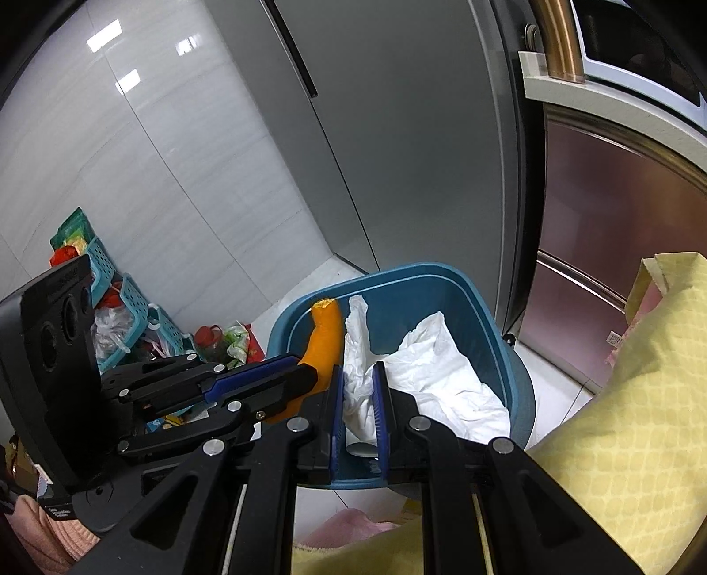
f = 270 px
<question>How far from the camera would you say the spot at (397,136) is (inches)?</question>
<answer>About 18.5 inches.</answer>
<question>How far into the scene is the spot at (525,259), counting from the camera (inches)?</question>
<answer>About 22.9 inches.</answer>
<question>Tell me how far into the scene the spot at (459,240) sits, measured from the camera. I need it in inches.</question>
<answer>About 22.2 inches.</answer>
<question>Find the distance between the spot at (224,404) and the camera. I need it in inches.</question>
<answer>About 4.5 inches.</answer>
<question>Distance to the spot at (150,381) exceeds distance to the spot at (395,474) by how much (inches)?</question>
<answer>About 2.2 inches.</answer>
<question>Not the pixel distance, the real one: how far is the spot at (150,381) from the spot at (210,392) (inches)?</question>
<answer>About 1.8 inches.</answer>
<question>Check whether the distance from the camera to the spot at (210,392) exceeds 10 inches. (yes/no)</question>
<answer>No.</answer>
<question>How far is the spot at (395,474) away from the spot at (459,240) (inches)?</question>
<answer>About 22.7 inches.</answer>
